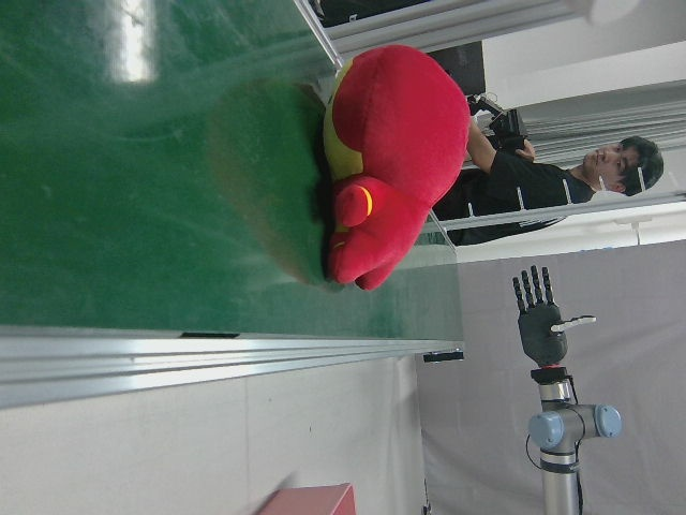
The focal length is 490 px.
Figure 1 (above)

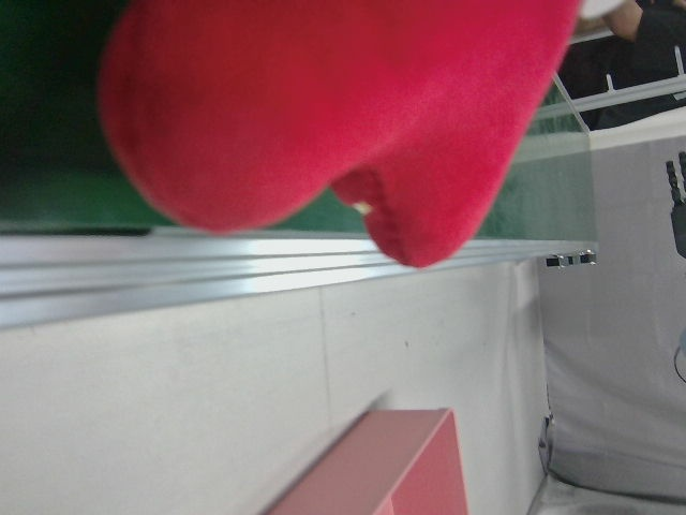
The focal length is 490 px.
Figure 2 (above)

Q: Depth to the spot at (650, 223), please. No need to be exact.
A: 53 in
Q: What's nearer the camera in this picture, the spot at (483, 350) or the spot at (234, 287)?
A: the spot at (234, 287)
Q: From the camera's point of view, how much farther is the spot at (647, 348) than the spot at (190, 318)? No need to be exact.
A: 39 in
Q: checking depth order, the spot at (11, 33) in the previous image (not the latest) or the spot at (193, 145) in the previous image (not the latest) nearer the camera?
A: the spot at (11, 33) in the previous image (not the latest)
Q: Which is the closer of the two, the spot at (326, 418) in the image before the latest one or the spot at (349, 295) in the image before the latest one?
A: the spot at (349, 295) in the image before the latest one
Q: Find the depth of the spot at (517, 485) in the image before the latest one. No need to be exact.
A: 61 in
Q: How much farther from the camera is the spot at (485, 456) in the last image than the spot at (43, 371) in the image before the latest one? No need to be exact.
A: 33 in
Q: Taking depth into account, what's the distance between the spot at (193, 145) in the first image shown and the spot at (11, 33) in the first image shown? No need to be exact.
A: 3 in
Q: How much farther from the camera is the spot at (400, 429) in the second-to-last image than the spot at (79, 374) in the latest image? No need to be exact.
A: 43 in
